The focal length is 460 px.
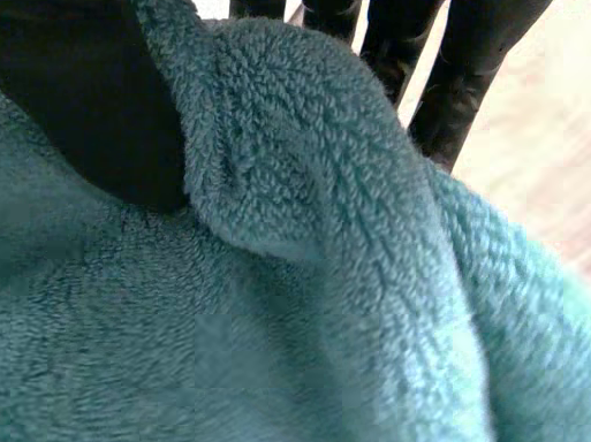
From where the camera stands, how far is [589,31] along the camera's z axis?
1.644 ft

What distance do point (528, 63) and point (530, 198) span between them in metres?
0.159

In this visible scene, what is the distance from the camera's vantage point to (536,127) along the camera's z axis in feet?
1.681

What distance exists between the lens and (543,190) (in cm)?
49.5

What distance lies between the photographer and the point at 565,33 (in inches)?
20.26

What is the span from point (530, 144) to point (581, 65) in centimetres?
9.5

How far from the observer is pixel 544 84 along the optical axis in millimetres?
517

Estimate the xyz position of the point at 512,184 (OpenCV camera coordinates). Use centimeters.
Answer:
(23.8, -4.0, 51.5)

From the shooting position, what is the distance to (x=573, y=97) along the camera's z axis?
1.631ft

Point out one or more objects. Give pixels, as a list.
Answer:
- towel [269, 292]

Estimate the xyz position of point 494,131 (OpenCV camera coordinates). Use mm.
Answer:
(229, -103, 538)

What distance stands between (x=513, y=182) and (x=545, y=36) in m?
0.172

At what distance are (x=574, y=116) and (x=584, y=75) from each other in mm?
46

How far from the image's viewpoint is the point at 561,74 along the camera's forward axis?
1.669 ft

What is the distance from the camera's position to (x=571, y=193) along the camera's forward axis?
479 millimetres
